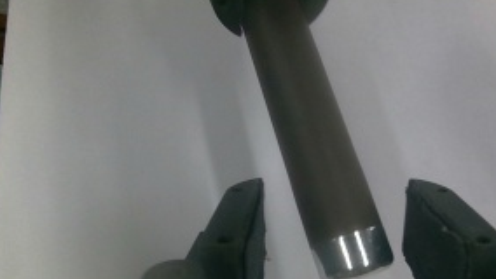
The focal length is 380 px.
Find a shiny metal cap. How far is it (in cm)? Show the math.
Location: (355, 253)
Edge pixels: (317, 266), (388, 242)
Apparent size = sqrt((388 - 317)^2 + (266 - 242)^2) = 75 px
Physical size: about 1.8 cm
Depth = focal length * physical size / apparent size = 380 * 1.8 / 75 = 9.1 cm
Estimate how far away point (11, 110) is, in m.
0.172
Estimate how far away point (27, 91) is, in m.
0.176
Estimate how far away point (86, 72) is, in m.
0.183
